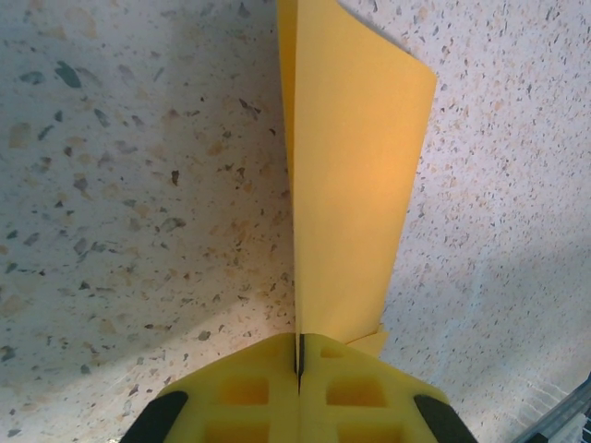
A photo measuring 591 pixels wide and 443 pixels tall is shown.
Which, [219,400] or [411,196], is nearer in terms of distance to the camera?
[219,400]

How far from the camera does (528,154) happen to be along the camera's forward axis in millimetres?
190

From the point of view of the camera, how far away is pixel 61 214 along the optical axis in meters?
0.076

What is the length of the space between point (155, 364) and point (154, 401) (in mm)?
43

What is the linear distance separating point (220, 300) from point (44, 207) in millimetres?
51

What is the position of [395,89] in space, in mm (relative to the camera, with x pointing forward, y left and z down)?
(118, -33, -44)

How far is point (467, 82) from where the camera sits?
14.3 cm

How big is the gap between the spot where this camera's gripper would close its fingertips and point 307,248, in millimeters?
32

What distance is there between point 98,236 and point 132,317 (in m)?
0.024

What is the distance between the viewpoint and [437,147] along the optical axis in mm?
143

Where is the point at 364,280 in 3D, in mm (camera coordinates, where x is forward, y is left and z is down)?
(138, -26, 23)

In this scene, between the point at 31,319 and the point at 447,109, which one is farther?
the point at 447,109

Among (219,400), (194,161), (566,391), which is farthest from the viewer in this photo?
(566,391)

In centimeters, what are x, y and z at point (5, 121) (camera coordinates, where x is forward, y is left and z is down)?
(6.7, 5.4, -1.9)

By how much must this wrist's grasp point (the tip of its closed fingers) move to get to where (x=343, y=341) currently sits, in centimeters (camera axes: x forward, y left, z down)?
(4.7, -1.8, 1.3)

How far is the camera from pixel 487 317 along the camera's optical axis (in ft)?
0.729

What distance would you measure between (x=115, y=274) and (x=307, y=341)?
0.160 ft

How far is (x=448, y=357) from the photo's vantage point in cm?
20.7

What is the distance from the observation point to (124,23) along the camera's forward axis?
0.073 metres

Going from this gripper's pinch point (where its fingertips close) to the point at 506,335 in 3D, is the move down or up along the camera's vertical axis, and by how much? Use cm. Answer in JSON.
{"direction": "down", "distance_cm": 4.6}

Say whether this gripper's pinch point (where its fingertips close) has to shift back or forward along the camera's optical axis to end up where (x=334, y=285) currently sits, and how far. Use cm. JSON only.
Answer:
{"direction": "forward", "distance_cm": 3.3}

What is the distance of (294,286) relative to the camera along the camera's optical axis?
12.1 centimetres

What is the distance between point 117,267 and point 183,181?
0.026m

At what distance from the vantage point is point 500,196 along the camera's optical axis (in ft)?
0.609

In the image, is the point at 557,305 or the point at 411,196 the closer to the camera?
the point at 411,196

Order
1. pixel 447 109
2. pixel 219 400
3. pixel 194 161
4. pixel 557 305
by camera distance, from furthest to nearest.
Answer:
pixel 557 305 > pixel 447 109 > pixel 194 161 > pixel 219 400

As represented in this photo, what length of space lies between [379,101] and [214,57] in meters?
0.055
